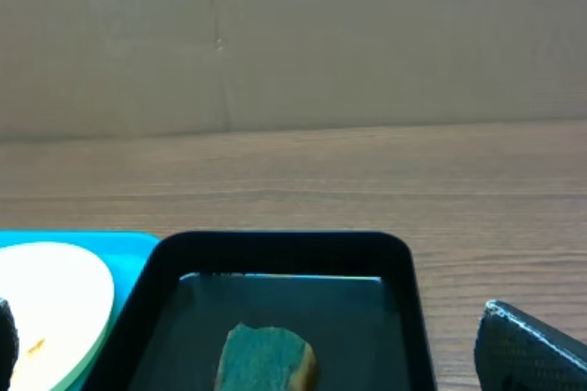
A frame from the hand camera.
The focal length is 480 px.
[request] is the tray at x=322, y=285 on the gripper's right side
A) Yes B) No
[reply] A) Yes
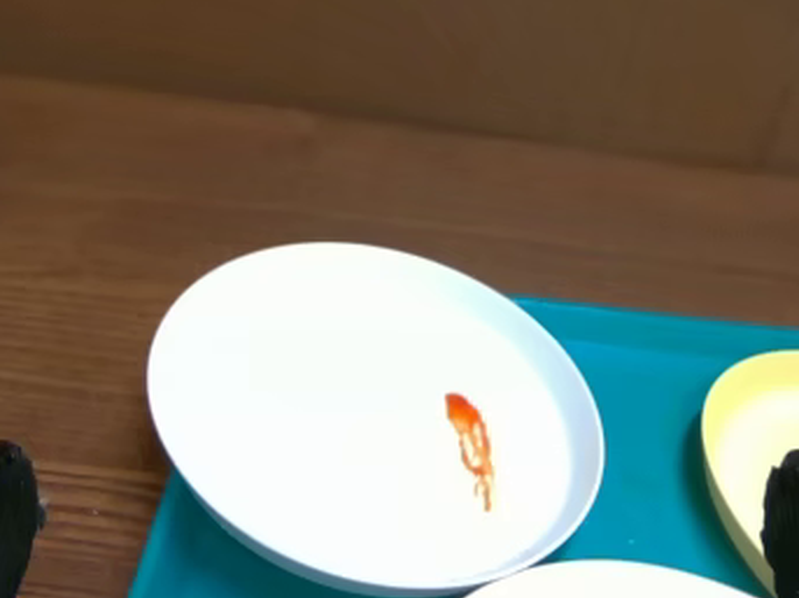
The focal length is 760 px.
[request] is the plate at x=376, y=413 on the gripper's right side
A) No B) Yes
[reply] A) No
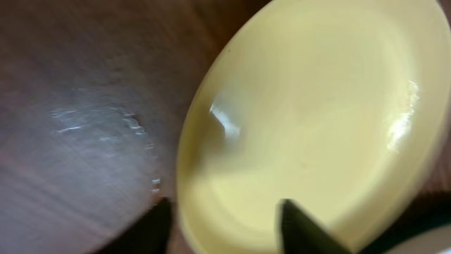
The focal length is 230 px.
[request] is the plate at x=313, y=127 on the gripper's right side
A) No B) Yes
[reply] B) Yes
